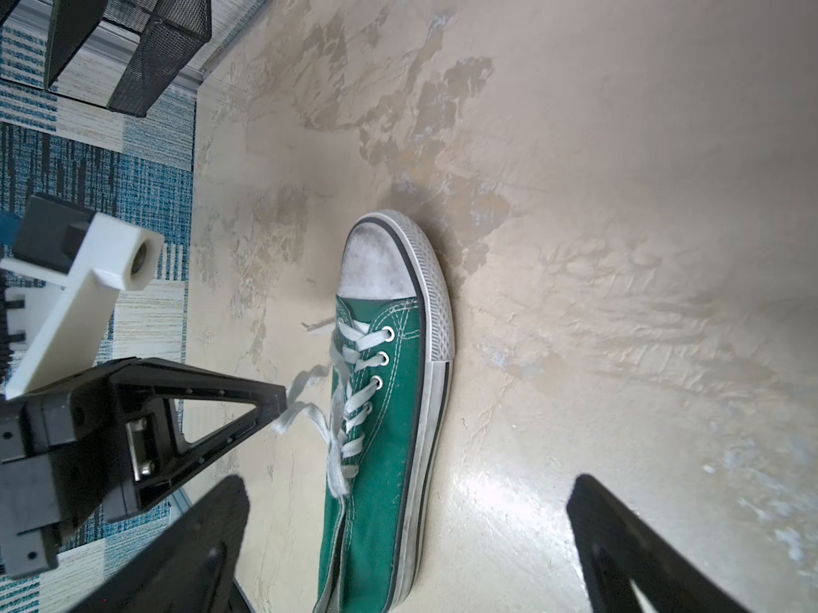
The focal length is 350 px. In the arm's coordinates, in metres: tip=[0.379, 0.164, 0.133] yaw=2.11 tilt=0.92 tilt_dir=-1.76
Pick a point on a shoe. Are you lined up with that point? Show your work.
Shoe: pixel (391, 352)
Spot straight below the gripper: (562, 422)
Error right in the image ≈ -0.092 m
Error up in the image ≈ 0.032 m
Image right, in the arm's axes = (cos(yaw), sin(yaw)) = (cos(2.11), sin(2.11)) = (-0.513, 0.858)
Image up, in the arm's axes = (-sin(yaw), cos(yaw)) = (-0.858, -0.513)
Move = error right × image right + error up × image up = -0.092 × (-0.513, 0.858) + 0.032 × (-0.858, -0.513) = (0.020, -0.095) m
Target = tip + move = (0.379, 0.164) + (0.020, -0.095) = (0.399, 0.069) m
Length of the move = √(0.020² + (-0.095)²) = 0.097 m
Lined up (within 0.02 m)? 0.097 ≥ 0.02, so no
